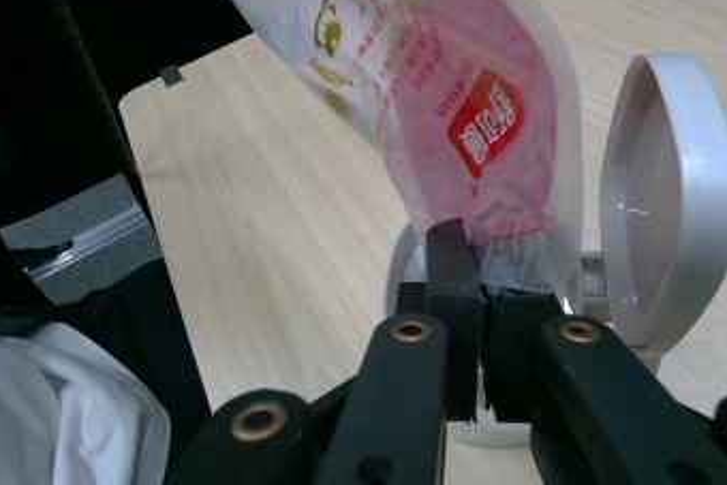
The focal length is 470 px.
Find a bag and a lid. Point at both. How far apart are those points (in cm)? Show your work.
Bag: at (428, 52), depth ≈ 11.0 cm
Lid: at (644, 176), depth ≈ 15.6 cm
Gap across the image ≈ 7.7 cm
Depth gap = 15.6 - 11.0 = 4.6 cm
Straight-line distance = √(gap across the image² + depth gap²) = √(7.7² + 4.6²) = 9.0 cm
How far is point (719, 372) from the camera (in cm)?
23.7
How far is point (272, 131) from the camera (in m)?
0.439
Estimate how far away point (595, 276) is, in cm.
16.9
